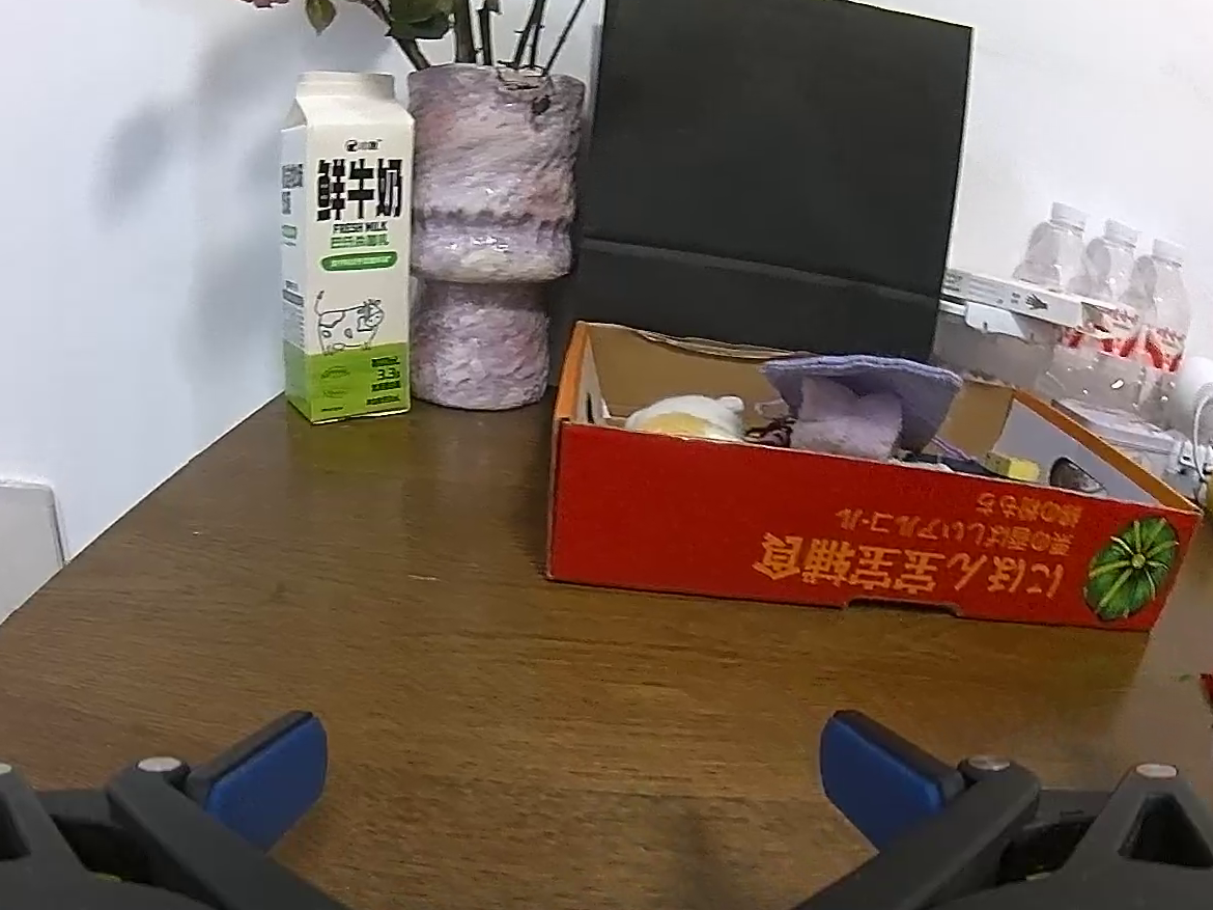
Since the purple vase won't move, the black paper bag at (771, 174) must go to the left in the image to meet it.
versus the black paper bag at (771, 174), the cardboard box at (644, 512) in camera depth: closer
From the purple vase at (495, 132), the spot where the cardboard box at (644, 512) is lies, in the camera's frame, 0.08 m right, 0.25 m down and 0.14 m back.
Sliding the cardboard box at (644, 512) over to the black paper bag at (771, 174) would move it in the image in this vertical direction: up.
